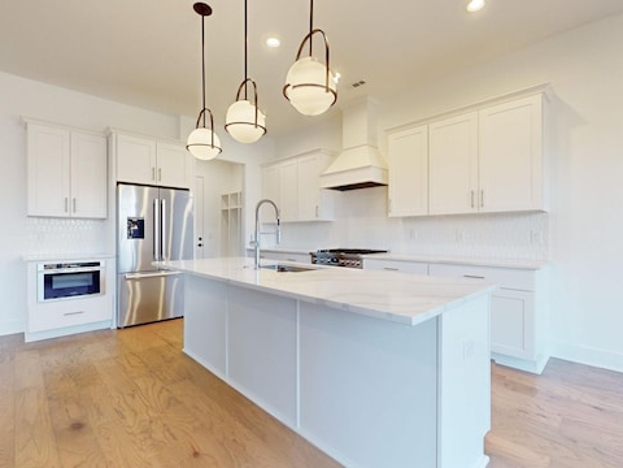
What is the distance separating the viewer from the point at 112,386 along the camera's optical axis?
2571 mm

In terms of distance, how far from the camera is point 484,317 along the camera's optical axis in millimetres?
1735

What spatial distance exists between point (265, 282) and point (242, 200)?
14.6ft

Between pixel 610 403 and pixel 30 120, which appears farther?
pixel 30 120

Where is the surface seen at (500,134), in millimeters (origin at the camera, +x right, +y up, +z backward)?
(1775, 932, -3134)

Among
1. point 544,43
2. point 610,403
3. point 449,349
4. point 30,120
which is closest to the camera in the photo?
point 449,349

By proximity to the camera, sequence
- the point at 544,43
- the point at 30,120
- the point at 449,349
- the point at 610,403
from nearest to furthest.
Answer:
the point at 449,349 < the point at 610,403 < the point at 544,43 < the point at 30,120

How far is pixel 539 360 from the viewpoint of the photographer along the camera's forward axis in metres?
2.83

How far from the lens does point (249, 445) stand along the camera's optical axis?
6.10 ft

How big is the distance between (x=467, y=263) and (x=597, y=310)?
1.15 metres

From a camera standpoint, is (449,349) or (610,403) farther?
(610,403)

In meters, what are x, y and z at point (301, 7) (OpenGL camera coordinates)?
(-0.07, 1.79, -2.68)

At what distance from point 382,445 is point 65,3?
3.71 meters

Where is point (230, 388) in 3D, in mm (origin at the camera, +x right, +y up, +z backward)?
(-603, -1149, -2542)

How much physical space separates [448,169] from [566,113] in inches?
43.4

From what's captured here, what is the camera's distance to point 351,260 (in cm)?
406

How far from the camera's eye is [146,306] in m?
4.36

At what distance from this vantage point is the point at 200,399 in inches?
93.4

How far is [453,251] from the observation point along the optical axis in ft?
12.4

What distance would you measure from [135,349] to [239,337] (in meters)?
1.58

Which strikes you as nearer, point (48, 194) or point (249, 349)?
point (249, 349)

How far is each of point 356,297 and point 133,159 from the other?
13.0 ft

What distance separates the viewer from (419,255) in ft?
13.0
